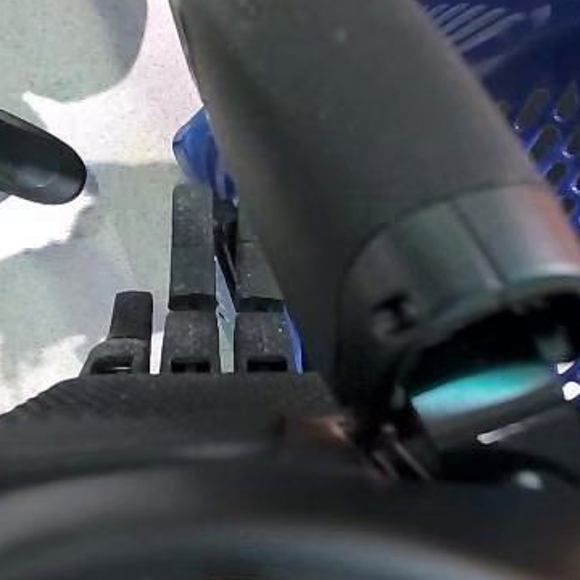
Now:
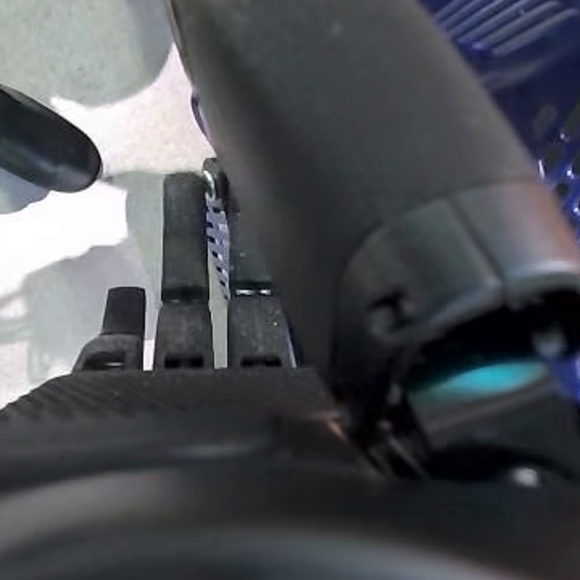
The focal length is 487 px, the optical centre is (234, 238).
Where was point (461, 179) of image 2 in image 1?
on the gripper
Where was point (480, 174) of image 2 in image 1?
on the gripper
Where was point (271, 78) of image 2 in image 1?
on the gripper
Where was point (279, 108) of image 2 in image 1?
on the gripper
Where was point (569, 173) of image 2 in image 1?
hidden
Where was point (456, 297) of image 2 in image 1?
on the gripper
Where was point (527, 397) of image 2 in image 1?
on the gripper
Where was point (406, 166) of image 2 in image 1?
on the gripper
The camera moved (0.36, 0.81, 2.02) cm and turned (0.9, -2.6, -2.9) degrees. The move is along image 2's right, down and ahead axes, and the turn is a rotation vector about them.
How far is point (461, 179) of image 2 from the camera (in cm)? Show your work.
Same point in image 1: it moves with the camera, so can't triangulate
Depth ≈ 5.4 cm
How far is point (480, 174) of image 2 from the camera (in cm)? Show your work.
Same point in image 1: it moves with the camera, so can't triangulate
Depth ≈ 5.5 cm
